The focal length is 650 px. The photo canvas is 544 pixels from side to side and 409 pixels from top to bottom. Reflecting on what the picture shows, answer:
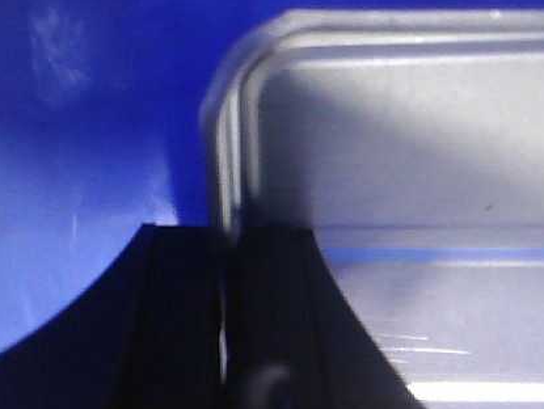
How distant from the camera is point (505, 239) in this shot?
0.439 feet

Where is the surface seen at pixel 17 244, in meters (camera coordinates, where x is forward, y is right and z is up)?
(0.169, -0.067, -0.011)

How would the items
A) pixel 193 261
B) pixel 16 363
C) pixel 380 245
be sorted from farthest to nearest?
pixel 380 245 → pixel 193 261 → pixel 16 363

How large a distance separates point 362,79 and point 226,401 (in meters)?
0.055

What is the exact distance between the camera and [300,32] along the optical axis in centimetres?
10.5

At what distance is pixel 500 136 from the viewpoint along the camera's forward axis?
117mm

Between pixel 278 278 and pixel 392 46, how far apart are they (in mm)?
42

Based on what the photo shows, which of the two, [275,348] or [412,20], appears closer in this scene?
[275,348]

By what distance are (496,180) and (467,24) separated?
0.030 meters

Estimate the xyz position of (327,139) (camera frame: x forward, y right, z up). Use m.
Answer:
(0.113, 0.010, 0.011)

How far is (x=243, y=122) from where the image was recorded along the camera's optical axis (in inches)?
4.23

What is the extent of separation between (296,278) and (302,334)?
0.043 feet

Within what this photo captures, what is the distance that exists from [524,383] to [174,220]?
0.086 metres

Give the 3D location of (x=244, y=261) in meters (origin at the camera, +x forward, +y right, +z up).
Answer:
(0.102, -0.004, -0.009)

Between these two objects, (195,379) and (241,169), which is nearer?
(195,379)

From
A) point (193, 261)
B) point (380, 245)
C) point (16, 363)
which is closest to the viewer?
point (16, 363)

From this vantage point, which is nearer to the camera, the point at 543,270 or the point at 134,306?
the point at 134,306

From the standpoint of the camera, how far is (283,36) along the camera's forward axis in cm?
10.6

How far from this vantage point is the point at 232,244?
0.107 metres

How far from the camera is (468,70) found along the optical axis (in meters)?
0.110

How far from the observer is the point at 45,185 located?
164 mm

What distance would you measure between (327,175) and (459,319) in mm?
49

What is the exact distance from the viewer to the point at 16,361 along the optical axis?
7.2cm
